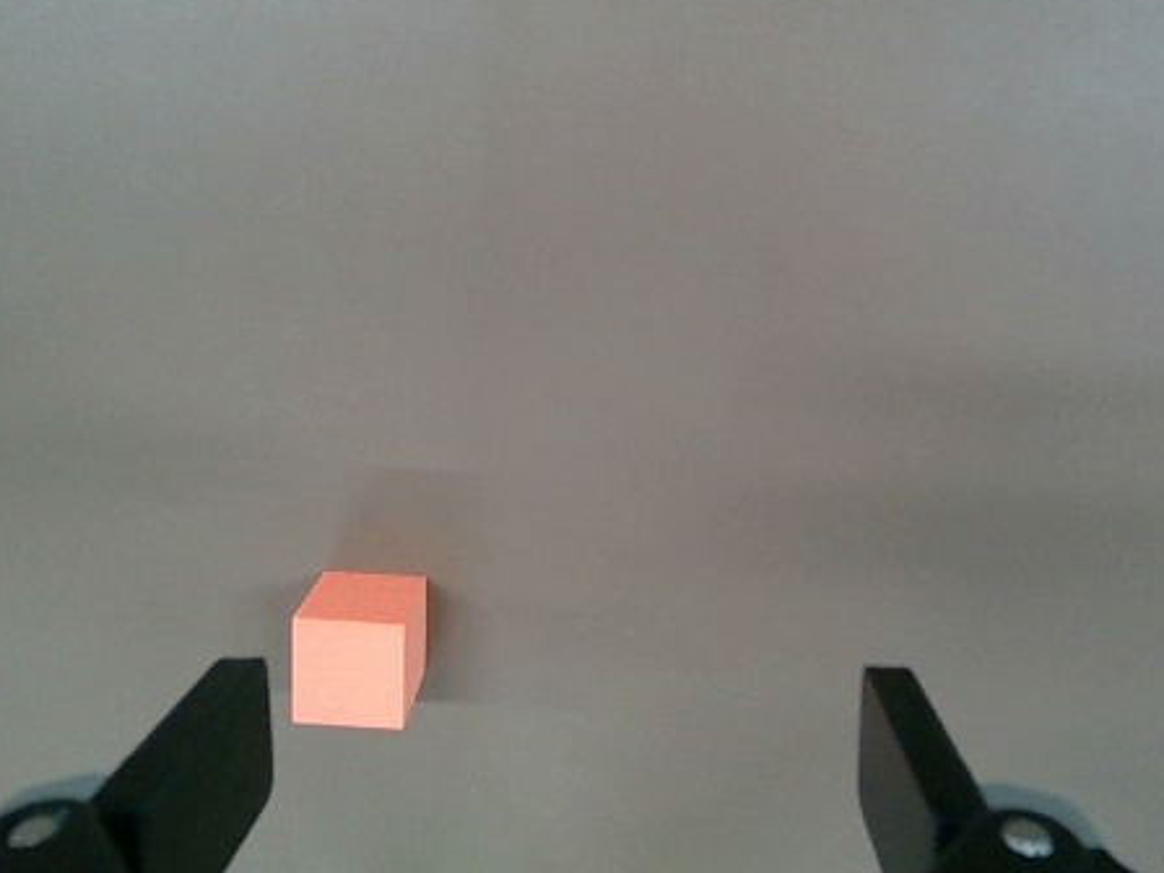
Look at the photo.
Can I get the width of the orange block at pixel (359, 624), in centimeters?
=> 7.0
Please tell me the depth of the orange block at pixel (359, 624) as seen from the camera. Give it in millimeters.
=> 537
